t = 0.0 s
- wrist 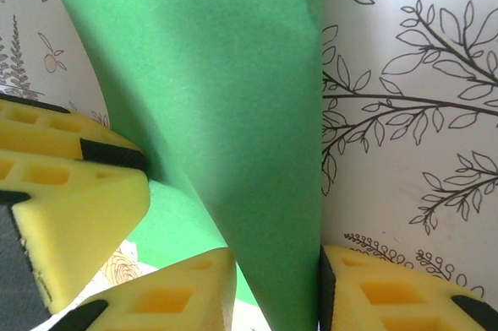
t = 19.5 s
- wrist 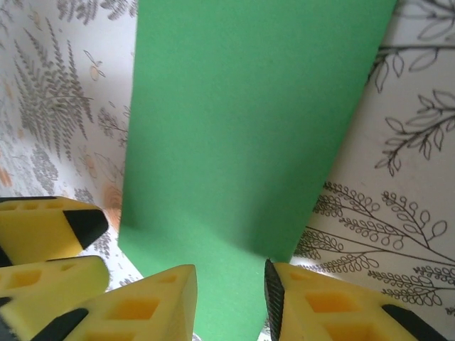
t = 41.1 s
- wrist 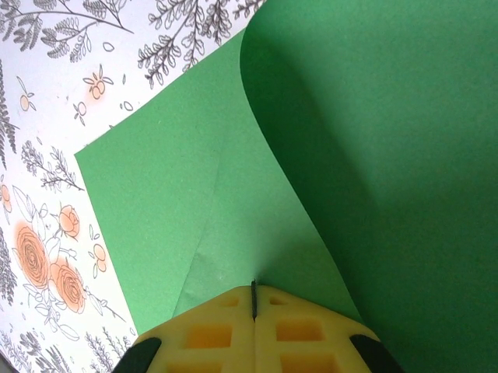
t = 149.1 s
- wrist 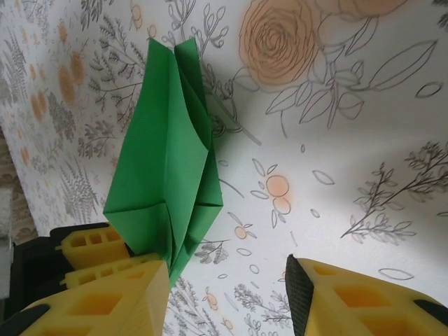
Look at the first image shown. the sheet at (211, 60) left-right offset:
15 millimetres to the left
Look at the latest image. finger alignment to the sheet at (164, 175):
36 millimetres to the left; 1 millimetre up
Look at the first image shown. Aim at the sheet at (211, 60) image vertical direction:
up
